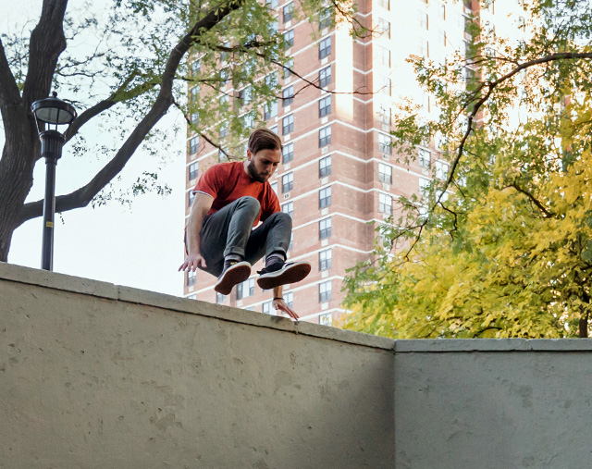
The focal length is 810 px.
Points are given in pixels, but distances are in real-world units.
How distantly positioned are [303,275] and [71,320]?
1.60 m

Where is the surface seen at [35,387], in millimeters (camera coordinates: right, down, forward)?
(-1288, 755, 3992)

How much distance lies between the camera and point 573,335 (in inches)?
597

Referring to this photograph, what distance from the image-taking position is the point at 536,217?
15.6 meters

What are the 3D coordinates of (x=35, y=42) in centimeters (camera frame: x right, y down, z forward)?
(-420, -311, 1302)

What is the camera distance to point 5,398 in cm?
386

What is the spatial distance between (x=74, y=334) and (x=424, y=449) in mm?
2619

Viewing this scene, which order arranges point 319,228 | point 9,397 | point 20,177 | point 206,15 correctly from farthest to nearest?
1. point 319,228
2. point 206,15
3. point 20,177
4. point 9,397

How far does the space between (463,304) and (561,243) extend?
265 cm

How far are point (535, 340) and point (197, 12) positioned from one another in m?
10.5

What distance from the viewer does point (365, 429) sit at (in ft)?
18.2

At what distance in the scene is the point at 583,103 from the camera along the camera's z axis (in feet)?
48.3

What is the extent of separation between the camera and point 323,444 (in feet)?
17.3

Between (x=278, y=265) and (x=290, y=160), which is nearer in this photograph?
(x=278, y=265)

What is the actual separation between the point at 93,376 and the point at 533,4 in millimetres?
12452

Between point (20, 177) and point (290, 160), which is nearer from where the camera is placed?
point (20, 177)

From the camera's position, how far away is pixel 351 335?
5.61 metres

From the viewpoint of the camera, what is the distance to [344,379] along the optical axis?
5508 millimetres

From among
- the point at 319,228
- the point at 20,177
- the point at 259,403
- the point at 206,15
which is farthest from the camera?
the point at 319,228

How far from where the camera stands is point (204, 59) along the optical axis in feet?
46.5

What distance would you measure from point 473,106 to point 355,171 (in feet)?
145

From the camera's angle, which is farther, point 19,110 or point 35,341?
point 19,110

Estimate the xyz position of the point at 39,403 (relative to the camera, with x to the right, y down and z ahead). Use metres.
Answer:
(-1.27, 0.84, 3.98)
